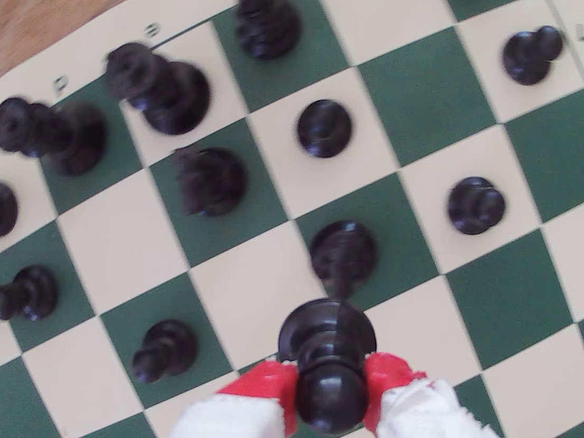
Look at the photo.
Relative to the camera, point x=154, y=136 sits at a depth of 215 mm.
The camera is separated from point x=482, y=140 by 207 mm.
The distance from the camera to point x=406, y=176 is 209 mm.
